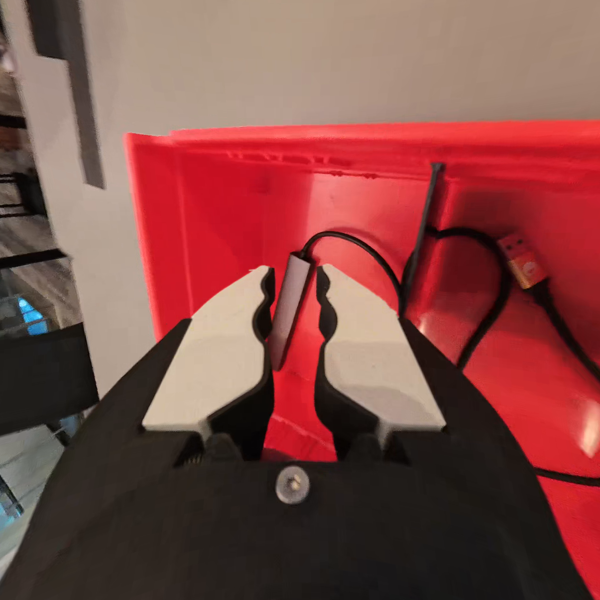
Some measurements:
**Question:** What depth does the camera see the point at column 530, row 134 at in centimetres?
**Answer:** 6.5 cm

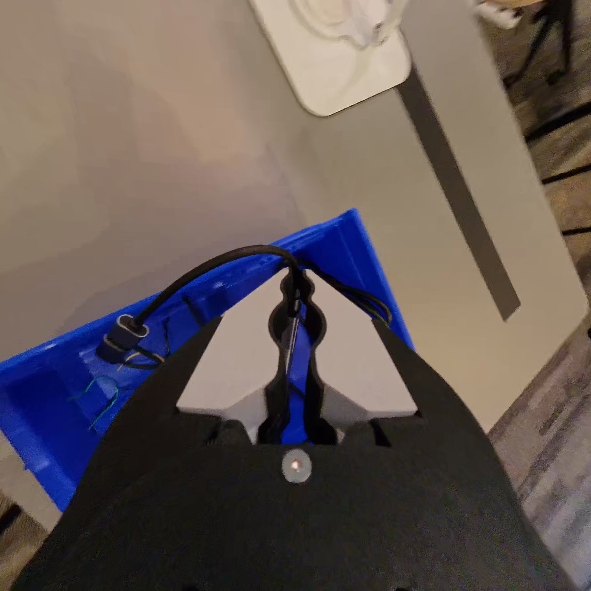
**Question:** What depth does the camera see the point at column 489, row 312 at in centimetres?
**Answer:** 38.0 cm

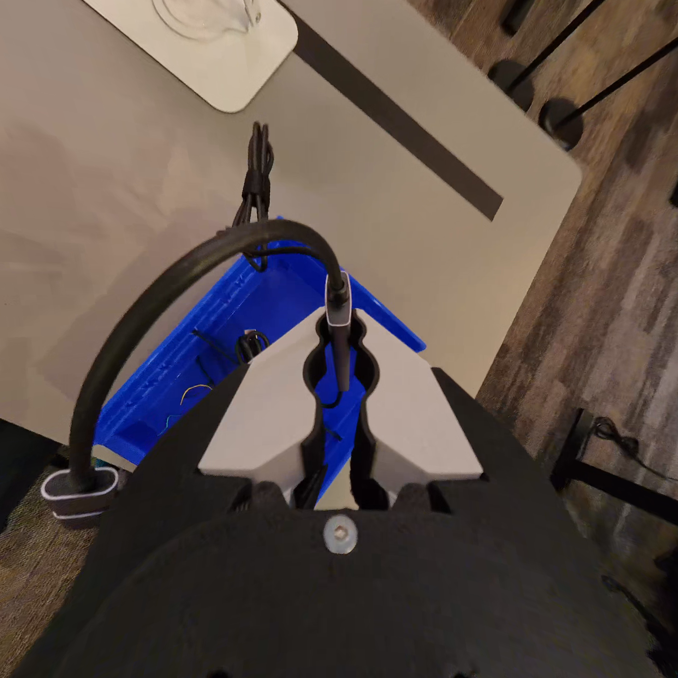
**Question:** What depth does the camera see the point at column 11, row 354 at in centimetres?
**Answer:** 31.4 cm

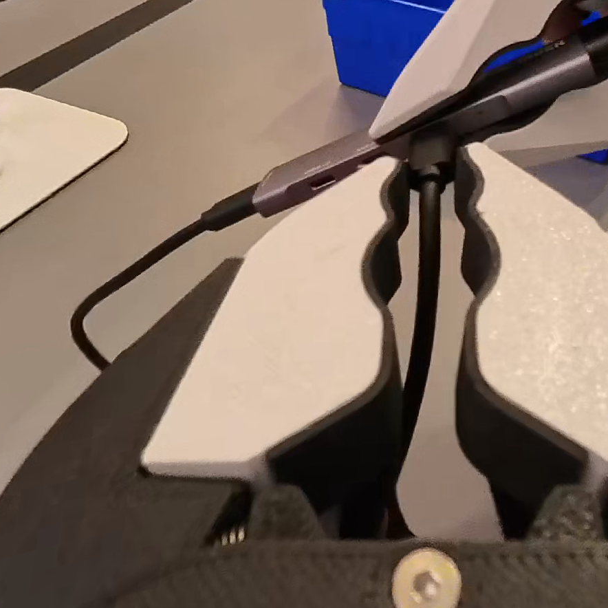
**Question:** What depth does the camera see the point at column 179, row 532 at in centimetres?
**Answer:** 6.6 cm

